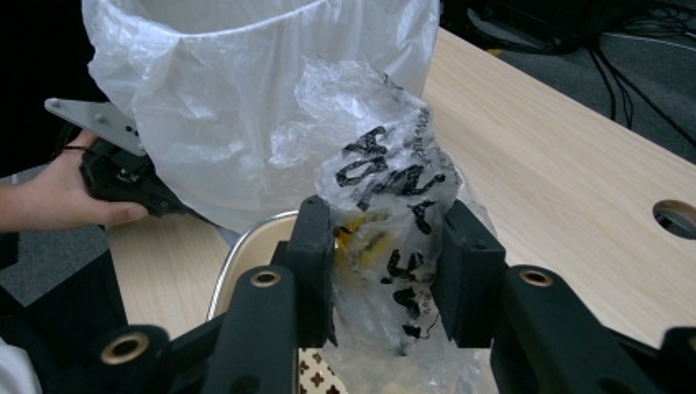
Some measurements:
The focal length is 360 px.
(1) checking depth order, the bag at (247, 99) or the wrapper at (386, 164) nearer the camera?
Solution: The wrapper
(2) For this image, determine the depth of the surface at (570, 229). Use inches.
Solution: ~14.4 in
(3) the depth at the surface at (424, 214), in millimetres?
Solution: ~87 mm
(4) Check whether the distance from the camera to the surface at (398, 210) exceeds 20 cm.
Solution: No
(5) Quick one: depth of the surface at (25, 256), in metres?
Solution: ~1.166 m
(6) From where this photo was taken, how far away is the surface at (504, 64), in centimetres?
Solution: ~55.1 cm
